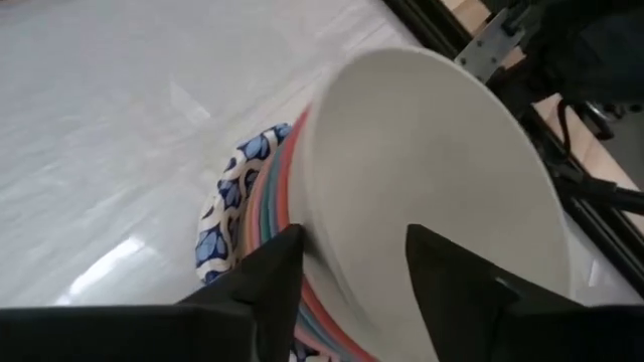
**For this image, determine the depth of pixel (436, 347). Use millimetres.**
85 millimeters

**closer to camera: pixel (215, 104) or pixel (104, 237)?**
Pixel (104, 237)

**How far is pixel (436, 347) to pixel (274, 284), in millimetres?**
48 millimeters

